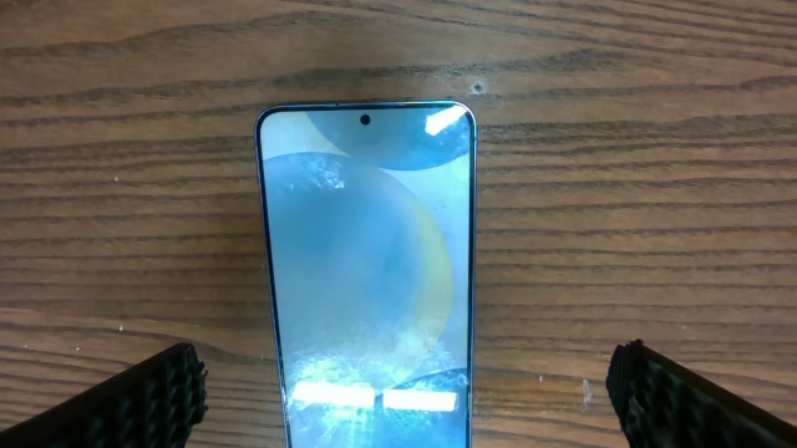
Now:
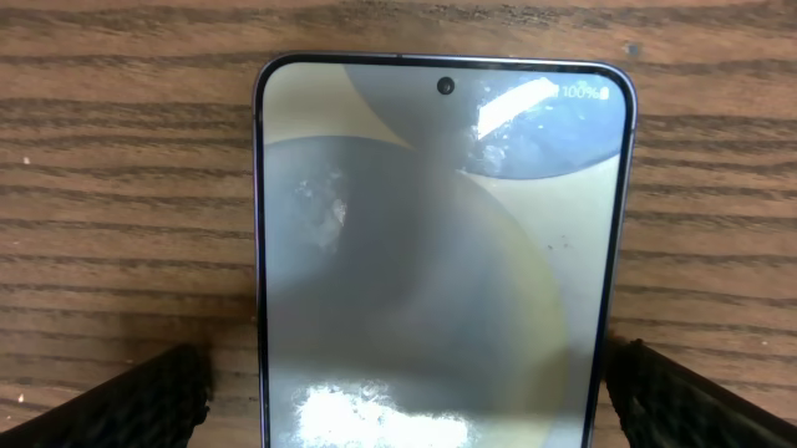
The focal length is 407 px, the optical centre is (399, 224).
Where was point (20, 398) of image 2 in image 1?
[120, 328]
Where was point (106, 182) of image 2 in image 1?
[166, 188]
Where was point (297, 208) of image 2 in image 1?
[285, 196]
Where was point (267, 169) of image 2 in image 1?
[266, 175]
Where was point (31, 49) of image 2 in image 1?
[116, 111]
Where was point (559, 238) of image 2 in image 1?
[440, 202]
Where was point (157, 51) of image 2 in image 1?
[192, 107]
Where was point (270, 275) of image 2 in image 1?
[273, 237]
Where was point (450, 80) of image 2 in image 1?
[367, 116]
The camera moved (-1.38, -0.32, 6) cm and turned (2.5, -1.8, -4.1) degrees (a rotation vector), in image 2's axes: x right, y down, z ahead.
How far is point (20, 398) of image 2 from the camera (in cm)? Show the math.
In image 1: (120, 328)
Lens distortion: small
Corrected for the turn = (120, 328) rotated by (-2.5, 1.8, 4.1) degrees = (128, 325)
Disparity in x = 128 - 20 = 108 px
Pixels from centre = 128 - 399 = -271 px
Depth = (focal length × move right - pixels from centre × move ahead) / disparity = (407 × (-1.38) - (-271) × 6) / 108 = (-561.66 - (-1626)) / 108 = 1064.34 / 108 = 9.9 cm
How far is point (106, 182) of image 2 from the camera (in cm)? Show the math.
In image 1: (166, 188)
Lens distortion: small
Corrected for the turn = (166, 188) rotated by (-2.5, 1.8, 4.1) degrees = (186, 191)
Disparity in x = 186 - 106 = 80 px
Pixels from centre = 186 - 399 = -213 px
Depth = (focal length × move right - pixels from centre × move ahead) / disparity = (407 × (-1.38) - (-213) × 6) / 80 = (-561.66 - (-1278)) / 80 = 716.34 / 80 = 9.0 cm
